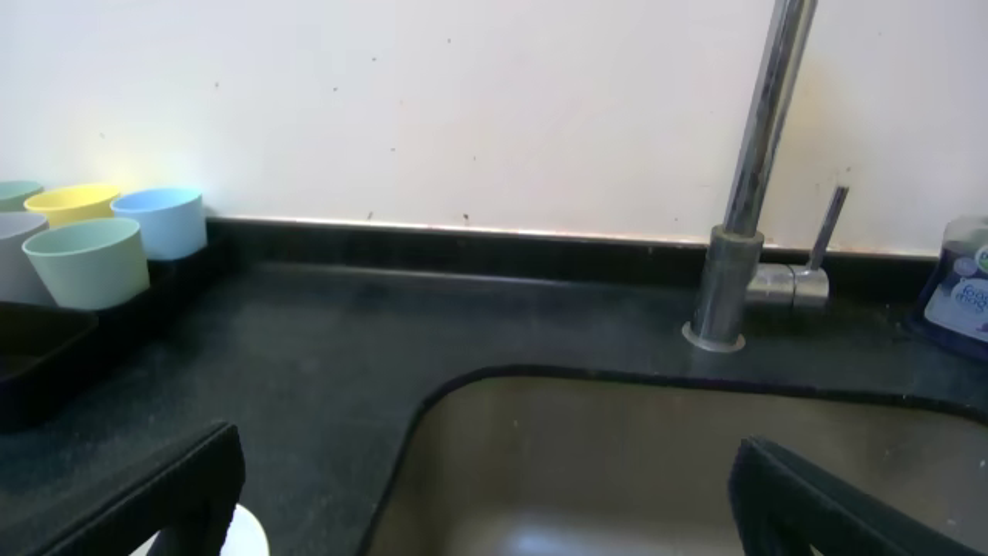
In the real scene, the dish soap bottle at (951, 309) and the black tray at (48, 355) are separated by 656 mm, point to point.
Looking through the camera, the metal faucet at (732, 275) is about 368 mm away.
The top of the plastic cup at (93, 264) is 85 mm above the counter.
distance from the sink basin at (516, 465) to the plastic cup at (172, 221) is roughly 378 mm
